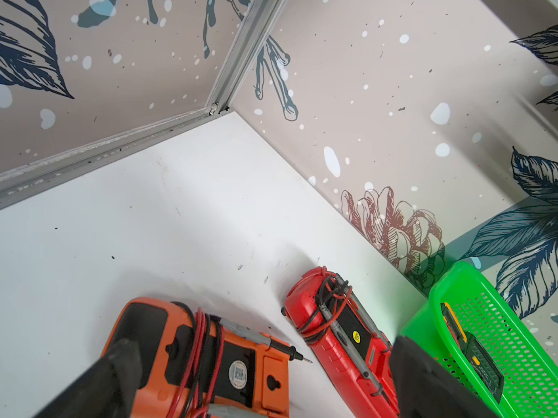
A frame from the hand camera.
Where does the orange multimeter @ column 211, row 361 sit laterally compared with the fingertips? Roughly is fine.
That's 5 centimetres to the left.

how far is the orange multimeter @ column 211, row 361 in front of gripper along the direction its pointing
Roughly is fine.
Close to 8 centimetres.

Teleop check: in the wrist view, should I jog up or down to line up with the orange multimeter @ column 211, row 361, and how far? Roughly is fine.
Go 13 centimetres down.

